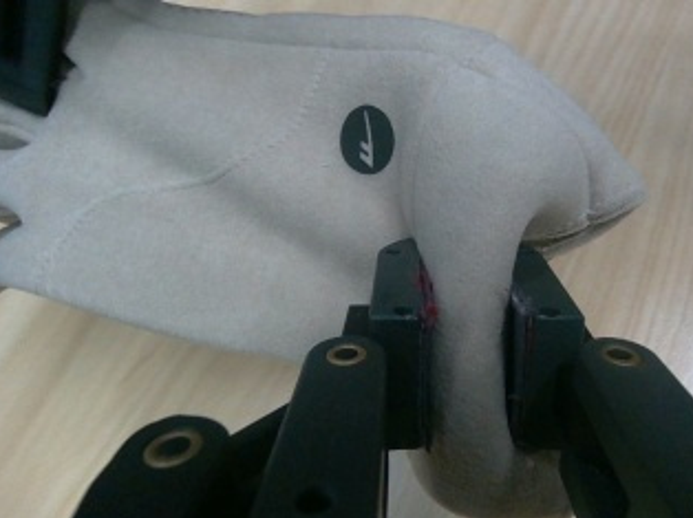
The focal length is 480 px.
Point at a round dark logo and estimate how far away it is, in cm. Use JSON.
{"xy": [367, 137], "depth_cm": 11.8}
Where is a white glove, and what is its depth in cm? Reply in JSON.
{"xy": [252, 146], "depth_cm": 12.8}
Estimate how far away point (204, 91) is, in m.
0.131
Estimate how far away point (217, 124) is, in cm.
13.0
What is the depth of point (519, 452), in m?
0.085
